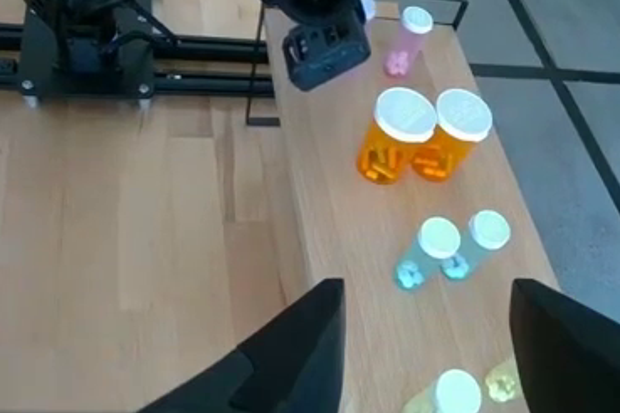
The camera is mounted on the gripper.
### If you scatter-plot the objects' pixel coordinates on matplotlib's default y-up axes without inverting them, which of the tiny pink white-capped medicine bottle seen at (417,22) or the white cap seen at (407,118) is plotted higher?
the white cap

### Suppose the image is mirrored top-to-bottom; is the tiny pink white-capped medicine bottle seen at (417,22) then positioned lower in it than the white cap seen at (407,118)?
yes

